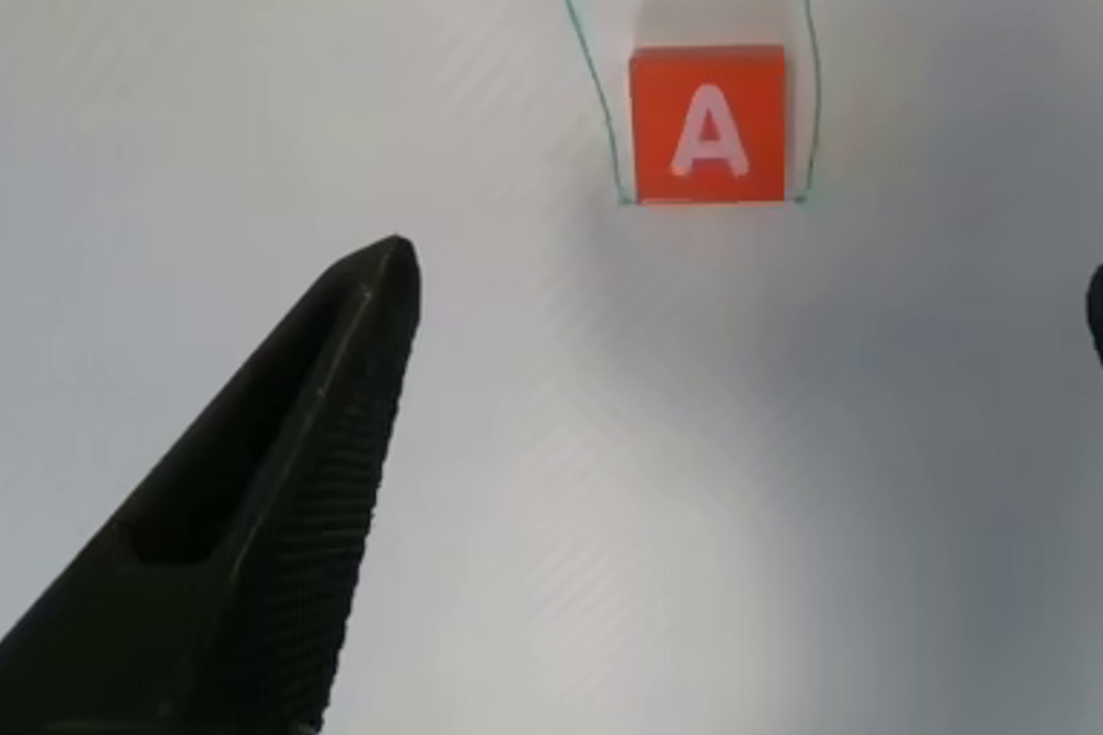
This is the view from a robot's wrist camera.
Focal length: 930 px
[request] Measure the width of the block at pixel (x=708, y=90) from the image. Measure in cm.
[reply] 3.0 cm, roughly.
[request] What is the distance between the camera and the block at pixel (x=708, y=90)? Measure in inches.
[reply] The camera is 7.0 in from the block at pixel (x=708, y=90).
